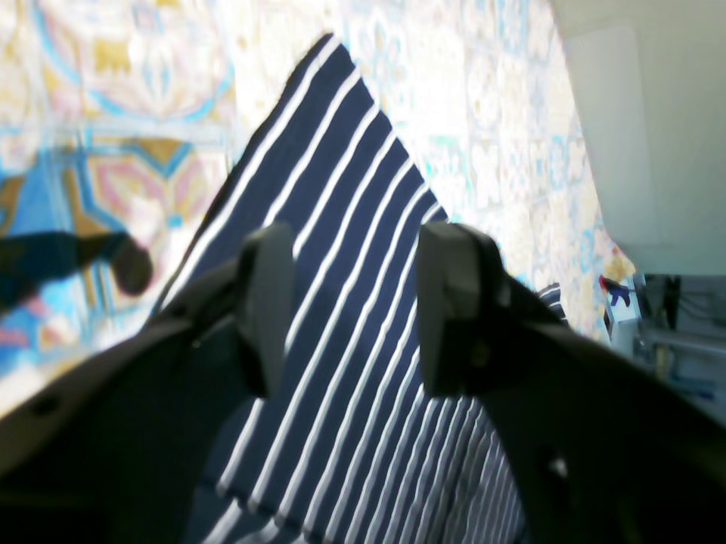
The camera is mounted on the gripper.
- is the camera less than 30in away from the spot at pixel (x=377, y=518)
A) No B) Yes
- B
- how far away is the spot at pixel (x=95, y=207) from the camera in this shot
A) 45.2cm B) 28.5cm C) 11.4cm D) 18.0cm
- D
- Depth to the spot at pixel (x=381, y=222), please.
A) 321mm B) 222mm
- A
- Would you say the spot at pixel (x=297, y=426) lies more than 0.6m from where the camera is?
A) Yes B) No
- B
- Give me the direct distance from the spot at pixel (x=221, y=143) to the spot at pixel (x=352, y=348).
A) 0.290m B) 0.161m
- B
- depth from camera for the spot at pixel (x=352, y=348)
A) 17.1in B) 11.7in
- B
